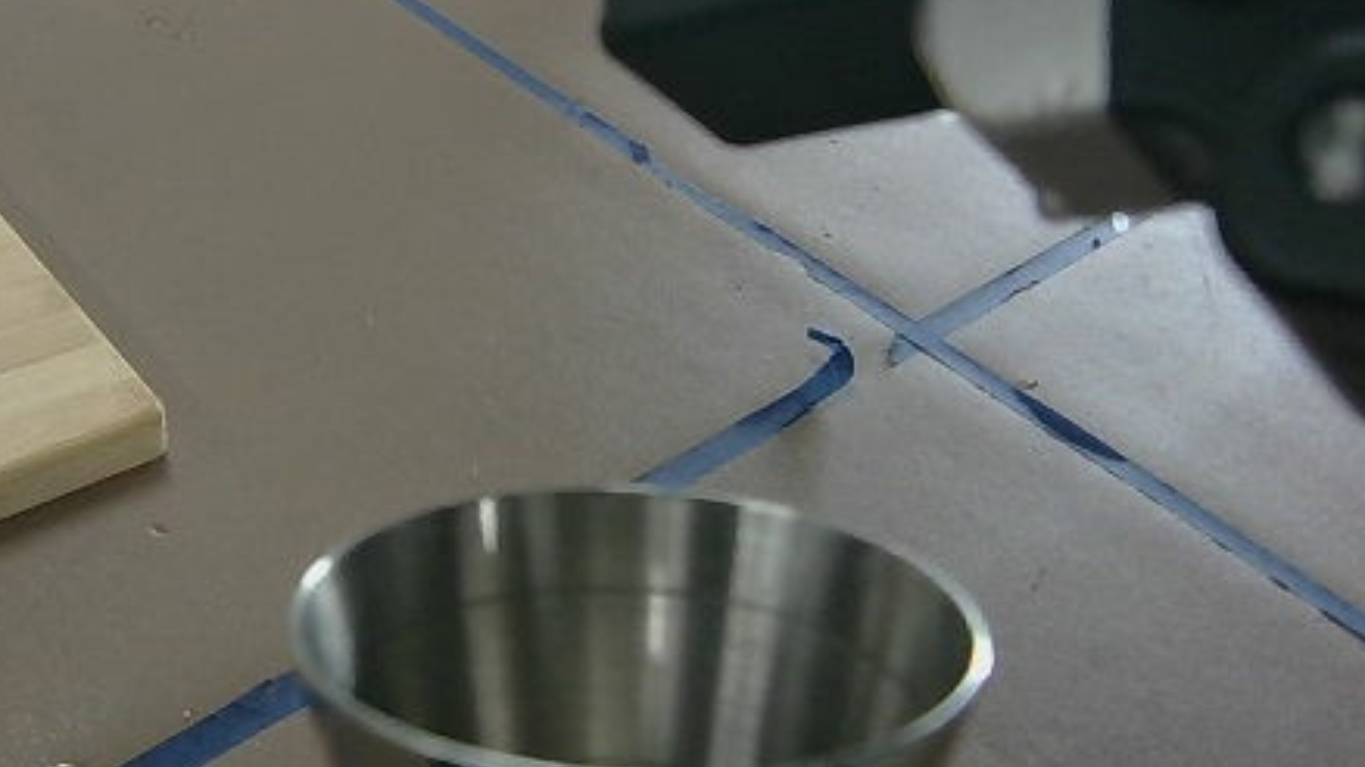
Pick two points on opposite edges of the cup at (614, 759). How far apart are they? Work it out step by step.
Actual span ≈ 4.7 cm
Edges: (331, 759), (942, 759)
Span in the image = 942 - 331 = 611 px
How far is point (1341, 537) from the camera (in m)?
0.432
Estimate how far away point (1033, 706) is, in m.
0.367
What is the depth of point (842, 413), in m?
0.453
